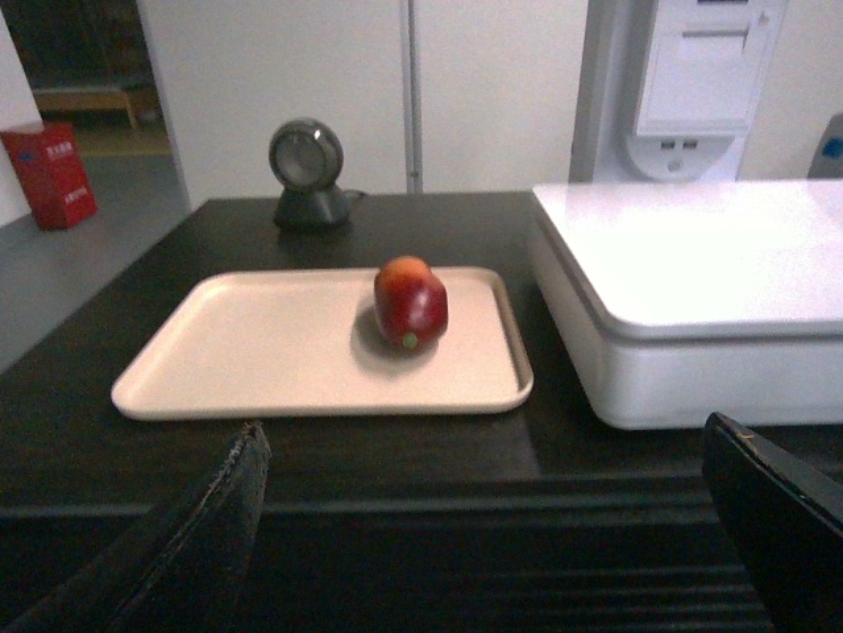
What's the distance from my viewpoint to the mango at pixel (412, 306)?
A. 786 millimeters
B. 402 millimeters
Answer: B
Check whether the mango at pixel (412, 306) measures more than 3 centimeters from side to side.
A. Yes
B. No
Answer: A
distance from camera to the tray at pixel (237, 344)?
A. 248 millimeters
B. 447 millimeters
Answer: B
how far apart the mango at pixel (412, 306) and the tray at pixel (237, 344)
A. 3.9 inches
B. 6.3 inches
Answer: B
